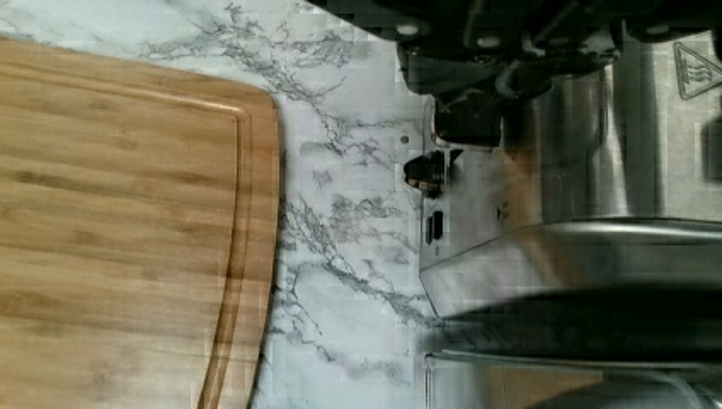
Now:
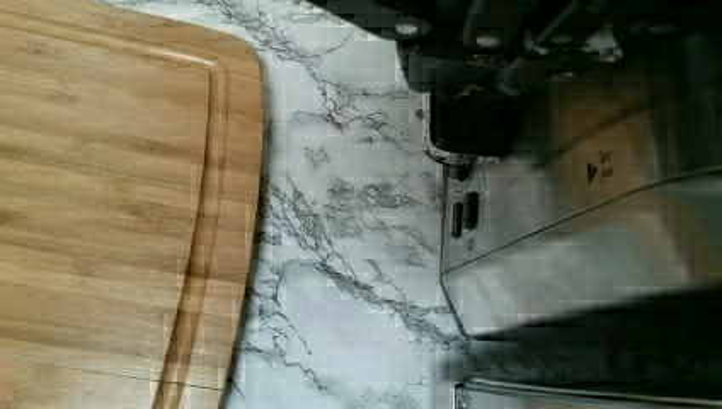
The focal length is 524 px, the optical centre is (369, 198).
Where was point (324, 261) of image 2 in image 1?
[330, 262]
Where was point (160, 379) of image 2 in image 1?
[211, 355]
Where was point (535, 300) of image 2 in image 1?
[476, 294]
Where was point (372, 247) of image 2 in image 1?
[367, 250]
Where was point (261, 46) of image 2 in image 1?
[275, 90]
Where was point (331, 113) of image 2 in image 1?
[332, 142]
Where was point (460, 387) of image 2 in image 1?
[429, 356]
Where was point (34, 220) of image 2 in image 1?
[112, 239]
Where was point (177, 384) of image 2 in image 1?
[224, 358]
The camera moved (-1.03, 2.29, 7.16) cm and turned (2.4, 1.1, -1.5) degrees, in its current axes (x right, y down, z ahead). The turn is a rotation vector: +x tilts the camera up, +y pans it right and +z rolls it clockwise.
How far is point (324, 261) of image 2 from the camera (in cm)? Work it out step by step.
In image 1: (330, 262)
Lens distortion: small
Without the rotation = (330, 262) rotated by (-2.4, -1.1, 1.5) degrees = (318, 283)
Disparity in y = 283 - 261 = 22 px
Pixels from centre = 283 - 198 = 85 px
Depth = (focal length * move down - pixels from centre * move ahead) / disparity = (524 * 2.29 - 85 * 7.16) / 22 = (1199.96 - 608.6) / 22 = 591.36 / 22 = 26.9 cm
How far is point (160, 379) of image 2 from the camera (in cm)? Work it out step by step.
In image 1: (211, 355)
Lens distortion: small
Without the rotation = (211, 355) rotated by (-2.4, -1.1, 1.5) degrees = (193, 376)
Disparity in x = 193 - 160 = 33 px
Pixels from centre = 193 - 369 = -176 px
Depth = (focal length * move right - pixels from centre * move ahead) / disparity = (524 * (-1.03) - (-176) * 7.16) / 33 = (-539.72 - (-1260.16)) / 33 = 720.44 / 33 = 21.8 cm
